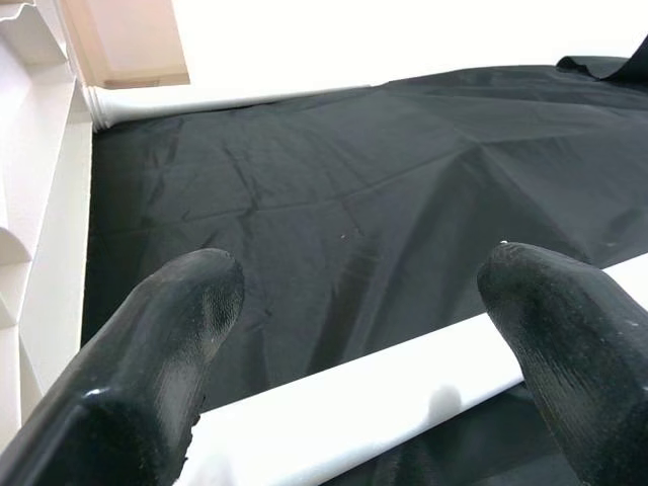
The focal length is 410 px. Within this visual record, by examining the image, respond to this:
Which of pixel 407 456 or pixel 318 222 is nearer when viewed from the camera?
pixel 407 456

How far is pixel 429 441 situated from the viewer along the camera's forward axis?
0.152m

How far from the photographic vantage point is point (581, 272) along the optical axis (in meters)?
0.073

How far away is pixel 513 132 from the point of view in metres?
0.412

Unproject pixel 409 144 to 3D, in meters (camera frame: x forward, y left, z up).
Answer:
(0.399, -0.076, 0.095)

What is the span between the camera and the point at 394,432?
147 millimetres

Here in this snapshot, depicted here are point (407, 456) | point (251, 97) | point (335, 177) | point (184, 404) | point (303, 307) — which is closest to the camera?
point (184, 404)

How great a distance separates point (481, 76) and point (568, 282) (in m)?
0.604

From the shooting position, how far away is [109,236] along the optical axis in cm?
27.9

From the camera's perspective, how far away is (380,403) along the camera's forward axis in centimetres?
15.0

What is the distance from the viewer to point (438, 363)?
0.536 ft

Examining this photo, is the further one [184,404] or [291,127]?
[291,127]

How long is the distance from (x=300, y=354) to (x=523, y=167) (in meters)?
0.261

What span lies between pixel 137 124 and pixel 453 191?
36.1 cm

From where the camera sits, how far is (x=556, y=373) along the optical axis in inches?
2.87

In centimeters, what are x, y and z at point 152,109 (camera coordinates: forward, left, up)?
(46.2, 20.2, 15.0)

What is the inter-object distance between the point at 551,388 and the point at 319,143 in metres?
0.363

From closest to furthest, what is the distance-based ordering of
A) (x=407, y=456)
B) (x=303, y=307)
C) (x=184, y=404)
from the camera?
(x=184, y=404) → (x=407, y=456) → (x=303, y=307)

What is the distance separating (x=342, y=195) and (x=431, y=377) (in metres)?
0.186

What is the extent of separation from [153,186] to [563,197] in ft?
1.055

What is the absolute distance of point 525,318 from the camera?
0.082 m

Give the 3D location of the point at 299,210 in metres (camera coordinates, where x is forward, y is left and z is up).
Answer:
(0.306, 0.024, 0.024)

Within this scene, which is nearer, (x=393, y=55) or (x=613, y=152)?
(x=613, y=152)
